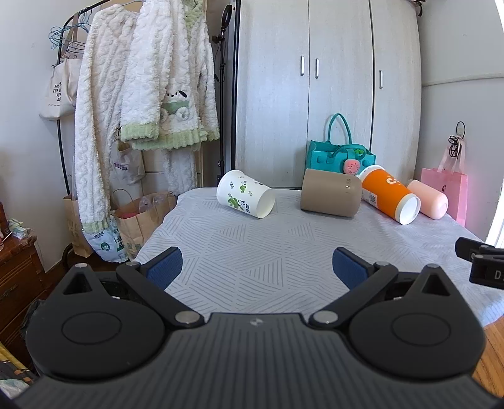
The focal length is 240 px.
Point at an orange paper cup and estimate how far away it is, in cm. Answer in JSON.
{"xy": [384, 192], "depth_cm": 39.6}
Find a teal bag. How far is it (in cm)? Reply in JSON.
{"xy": [328, 156], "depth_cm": 89.1}
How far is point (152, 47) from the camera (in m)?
0.534
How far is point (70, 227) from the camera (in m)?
0.969
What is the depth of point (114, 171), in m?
1.151
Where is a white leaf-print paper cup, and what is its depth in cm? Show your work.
Position in the image: (238, 192)
Edges: (220, 182), (272, 208)
Span in the image = √((272 − 220)² + (208 − 182)²) = 58 px
Actual span ≈ 9.7 cm
Depth = focal length × actual span / span in the image = 240 × 9.7 / 58 = 40.1 cm
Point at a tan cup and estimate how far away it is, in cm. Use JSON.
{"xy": [335, 193], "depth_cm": 37.1}
